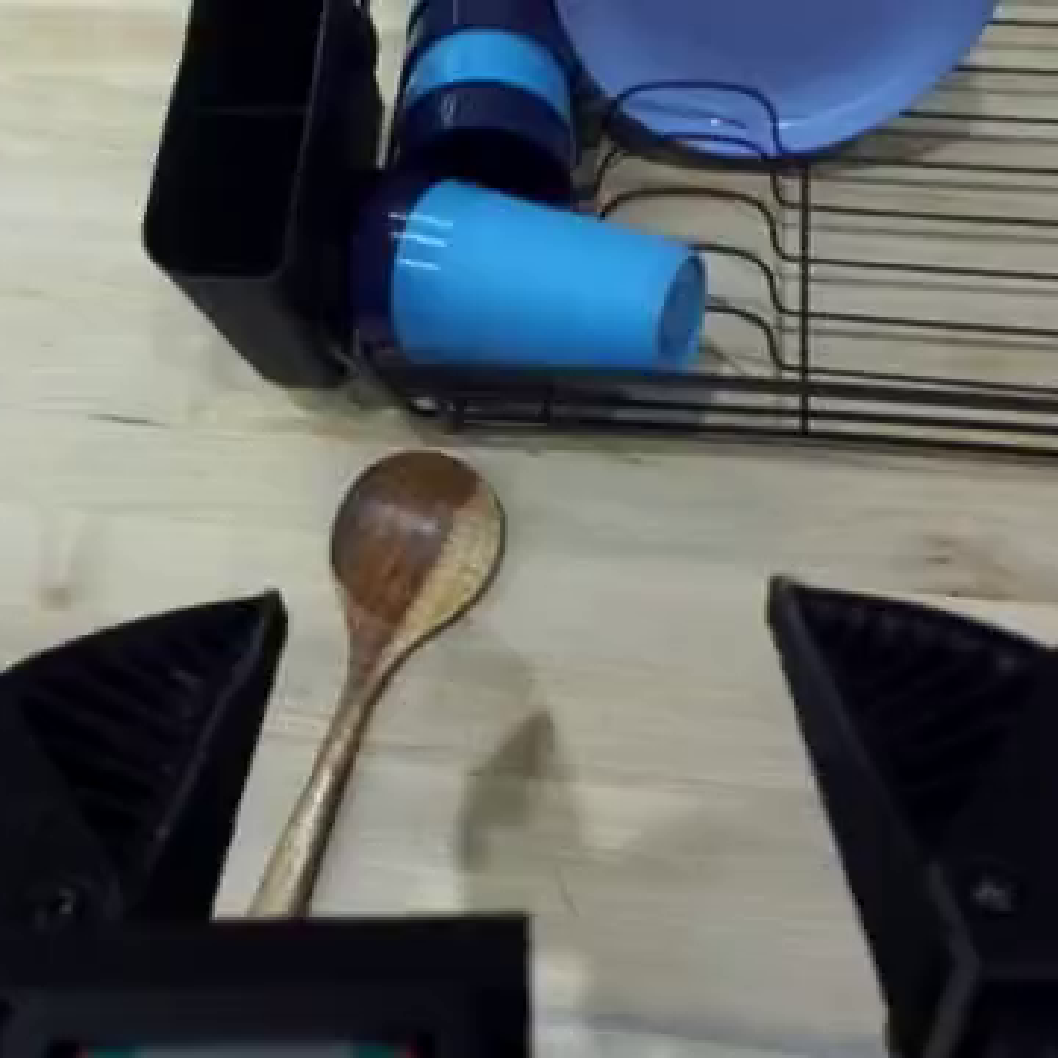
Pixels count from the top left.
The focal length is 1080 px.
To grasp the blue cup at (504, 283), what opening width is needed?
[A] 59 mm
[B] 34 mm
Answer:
A
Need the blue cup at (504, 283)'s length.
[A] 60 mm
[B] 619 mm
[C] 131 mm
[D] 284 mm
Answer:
C
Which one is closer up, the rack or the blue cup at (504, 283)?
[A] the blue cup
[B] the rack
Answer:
A
